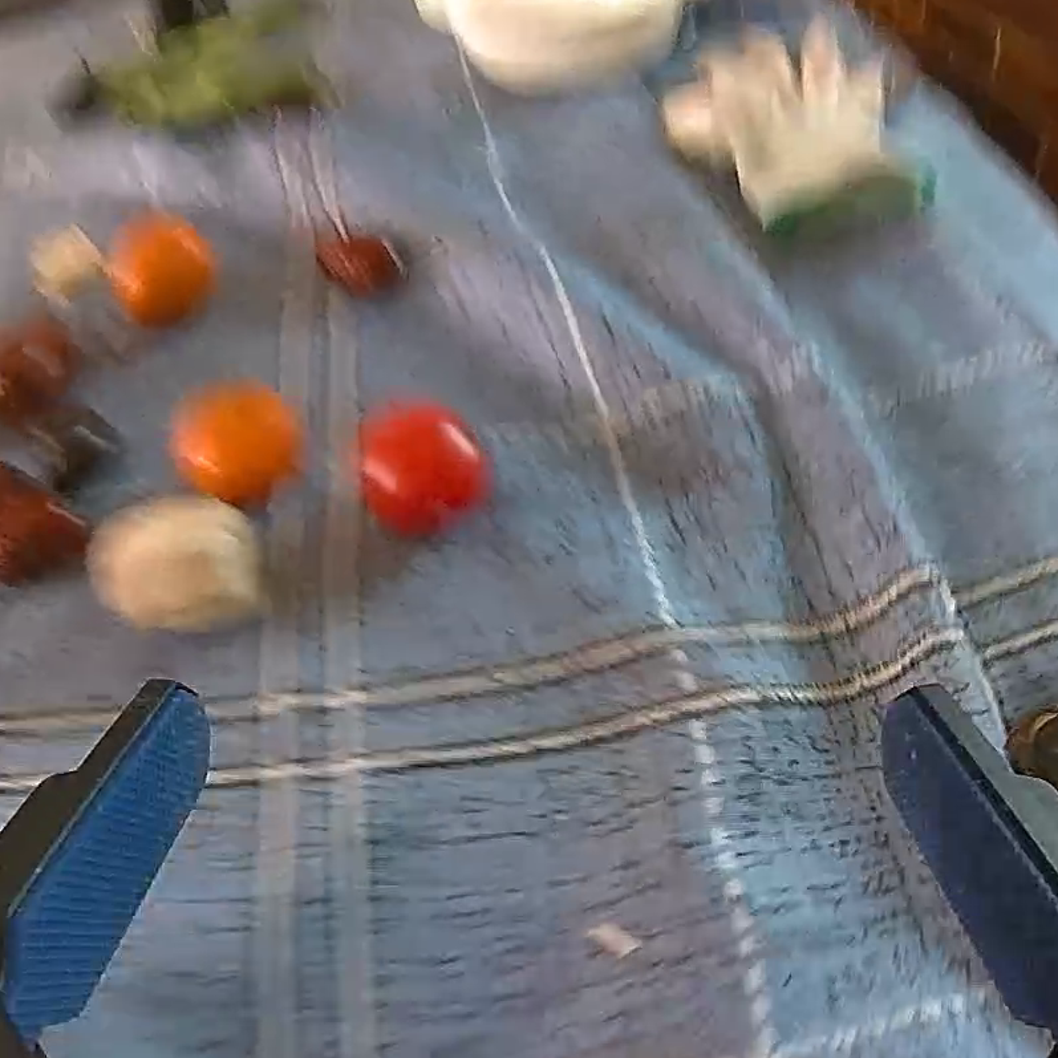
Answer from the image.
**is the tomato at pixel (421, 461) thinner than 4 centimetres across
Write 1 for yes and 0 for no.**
1

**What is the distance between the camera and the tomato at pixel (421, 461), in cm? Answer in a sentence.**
Relative to the camera, the tomato at pixel (421, 461) sits at a depth of 18.3 centimetres.

